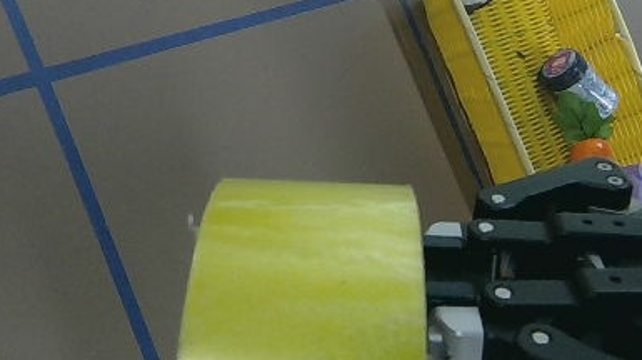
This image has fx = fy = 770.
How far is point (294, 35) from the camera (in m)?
0.64
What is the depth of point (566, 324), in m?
0.23
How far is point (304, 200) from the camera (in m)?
0.21
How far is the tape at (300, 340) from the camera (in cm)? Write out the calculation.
Actual size ≈ 5.5 cm
Opposite edges: (179, 344), (426, 344)
Size in the image = 426 - 179 = 247 px
Distance from the camera = focal length · actual size / size in the image = 770 · 5.5 / 247 = 17.1 cm
